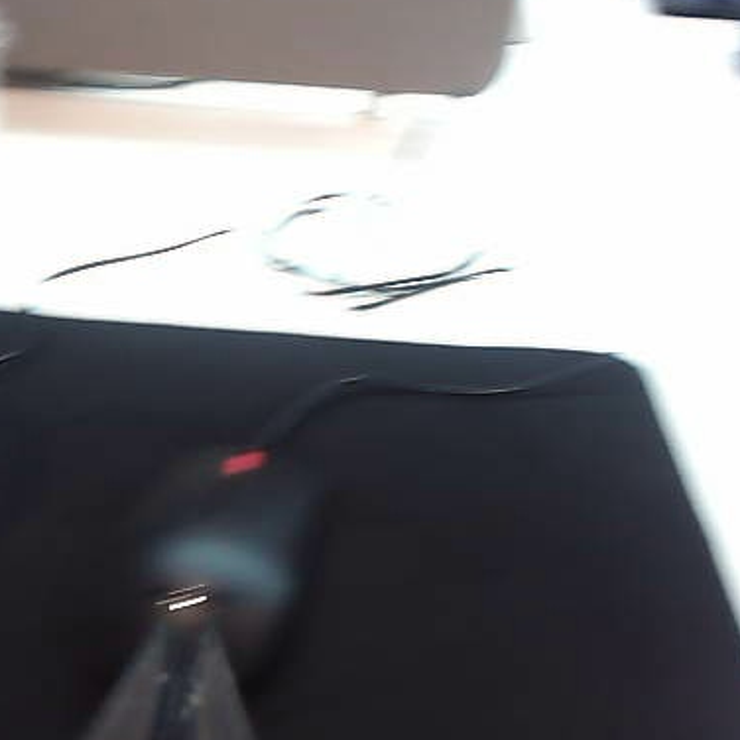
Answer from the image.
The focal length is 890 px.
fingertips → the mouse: 7.3 inches.
